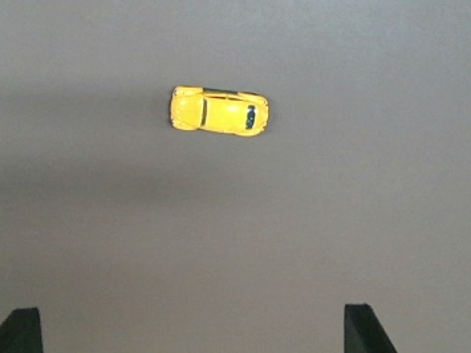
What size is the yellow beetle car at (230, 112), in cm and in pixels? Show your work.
Real size ≈ 10.7 cm
Edge pixels: (170, 106), (268, 116)
Size in pixels = √((268 − 170)² + (116 − 106)²) = 99 px
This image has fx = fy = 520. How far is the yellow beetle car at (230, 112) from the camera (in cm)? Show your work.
Depth = focal length × real size ÷ size in pixels = 520 × 10.7 ÷ 99 = 56.2 cm
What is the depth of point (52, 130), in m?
0.583
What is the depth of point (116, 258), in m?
0.610
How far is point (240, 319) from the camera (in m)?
0.623
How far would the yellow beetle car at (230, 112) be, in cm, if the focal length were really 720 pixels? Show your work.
Depth = focal length × real size ÷ size in pixels = 720 × 10.7 ÷ 99 = 77.8 cm
